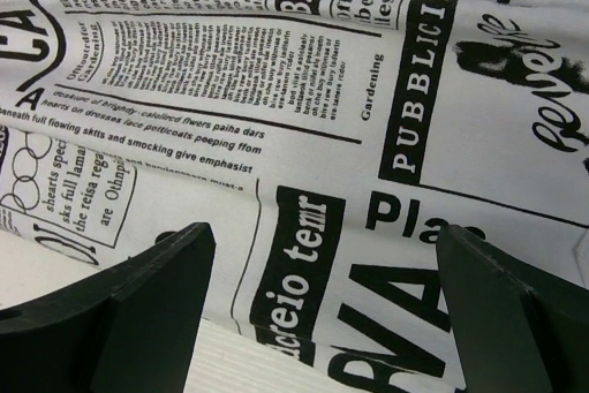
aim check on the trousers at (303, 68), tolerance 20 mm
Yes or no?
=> Yes
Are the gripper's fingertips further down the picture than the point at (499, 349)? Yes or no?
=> No
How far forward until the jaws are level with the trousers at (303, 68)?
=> 0.093 m
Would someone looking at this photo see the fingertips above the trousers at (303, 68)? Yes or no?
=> No
